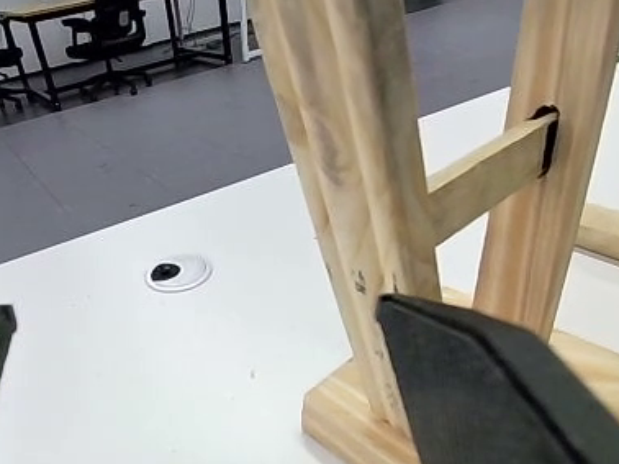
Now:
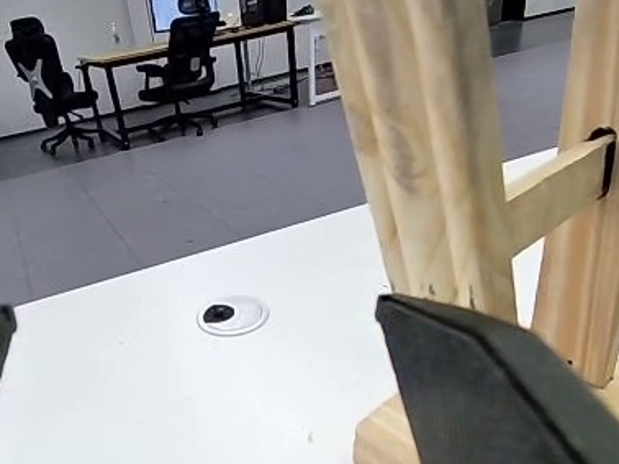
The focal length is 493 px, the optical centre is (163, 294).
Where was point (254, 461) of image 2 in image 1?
[208, 408]
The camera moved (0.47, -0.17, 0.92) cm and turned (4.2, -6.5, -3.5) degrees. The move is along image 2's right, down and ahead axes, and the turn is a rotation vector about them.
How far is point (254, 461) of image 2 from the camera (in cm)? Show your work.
Same point in image 1: (208, 408)
Lens distortion: small
Corrected for the turn = (208, 408) rotated by (-4.2, 6.5, 3.5) degrees = (258, 453)
Shift in y = 453 - 461 = -8 px, too small to triangulate
Estimated depth ≈ 30.3 cm
